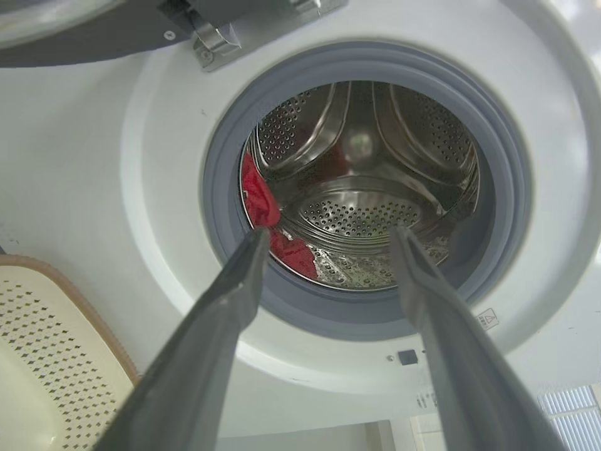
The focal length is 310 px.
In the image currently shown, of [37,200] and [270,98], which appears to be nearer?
[270,98]

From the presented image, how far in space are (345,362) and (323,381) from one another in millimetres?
42

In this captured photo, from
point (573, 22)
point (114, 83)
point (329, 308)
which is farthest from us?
point (329, 308)

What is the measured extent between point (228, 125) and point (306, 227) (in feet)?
1.63

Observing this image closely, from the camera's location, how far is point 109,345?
41.4 cm

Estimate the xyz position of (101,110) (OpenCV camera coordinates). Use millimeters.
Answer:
(-198, -114, 320)

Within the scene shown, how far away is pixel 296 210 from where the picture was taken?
789 millimetres

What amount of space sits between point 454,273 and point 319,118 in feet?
1.51

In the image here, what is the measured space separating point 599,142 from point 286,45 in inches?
11.57

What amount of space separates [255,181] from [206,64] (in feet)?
0.80

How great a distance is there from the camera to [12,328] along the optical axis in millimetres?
416

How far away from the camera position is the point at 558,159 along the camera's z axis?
25.9 centimetres

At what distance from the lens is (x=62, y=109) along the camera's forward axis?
1.078 ft

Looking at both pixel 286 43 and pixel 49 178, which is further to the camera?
pixel 49 178

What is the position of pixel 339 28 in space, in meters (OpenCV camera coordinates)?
(0.033, -0.172, 0.259)

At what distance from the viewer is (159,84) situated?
0.31 meters

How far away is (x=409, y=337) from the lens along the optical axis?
15.20 inches

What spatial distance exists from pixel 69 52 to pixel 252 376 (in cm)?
41.0

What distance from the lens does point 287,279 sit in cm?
45.1

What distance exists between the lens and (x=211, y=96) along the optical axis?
12.21 inches

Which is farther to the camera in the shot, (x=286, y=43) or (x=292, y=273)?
(x=292, y=273)

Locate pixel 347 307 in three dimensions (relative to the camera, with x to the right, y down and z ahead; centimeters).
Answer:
(6.4, 11.3, 42.4)

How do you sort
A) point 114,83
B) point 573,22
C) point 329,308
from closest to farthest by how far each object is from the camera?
point 573,22 → point 114,83 → point 329,308
